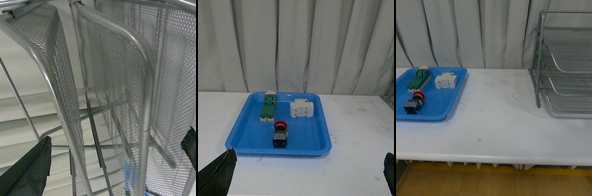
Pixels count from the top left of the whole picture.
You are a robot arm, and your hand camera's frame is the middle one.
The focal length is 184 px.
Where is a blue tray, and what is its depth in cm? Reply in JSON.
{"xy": [309, 142], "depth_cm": 50.6}
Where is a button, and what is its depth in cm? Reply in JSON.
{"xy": [280, 134], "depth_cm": 47.8}
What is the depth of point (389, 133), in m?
0.553
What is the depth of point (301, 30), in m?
0.619
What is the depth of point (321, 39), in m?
0.629
